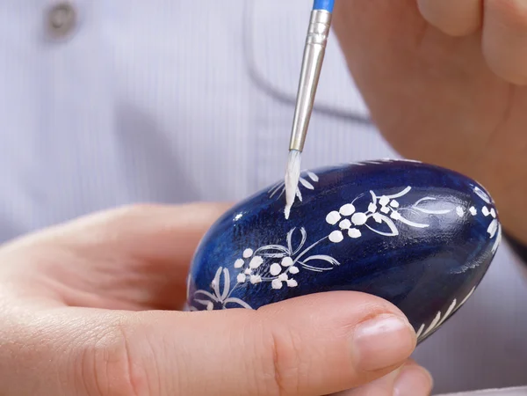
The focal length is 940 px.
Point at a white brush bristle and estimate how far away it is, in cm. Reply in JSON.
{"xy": [292, 179], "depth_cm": 18.0}
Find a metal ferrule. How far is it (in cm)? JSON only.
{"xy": [310, 77], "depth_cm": 18.4}
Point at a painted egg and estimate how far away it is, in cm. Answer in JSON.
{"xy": [353, 242], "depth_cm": 17.4}
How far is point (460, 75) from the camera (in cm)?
22.5
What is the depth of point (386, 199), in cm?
17.7
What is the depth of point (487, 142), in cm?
22.8
